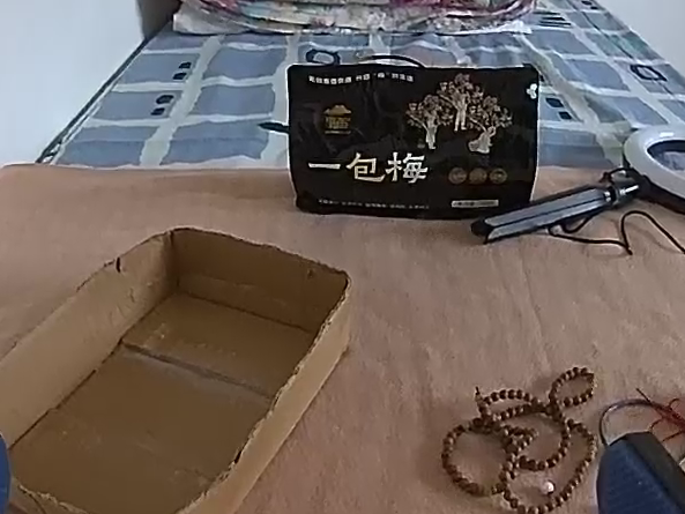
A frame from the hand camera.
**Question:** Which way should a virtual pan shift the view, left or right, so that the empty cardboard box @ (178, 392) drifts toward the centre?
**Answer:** left

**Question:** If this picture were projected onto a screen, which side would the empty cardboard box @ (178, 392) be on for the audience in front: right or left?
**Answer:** left

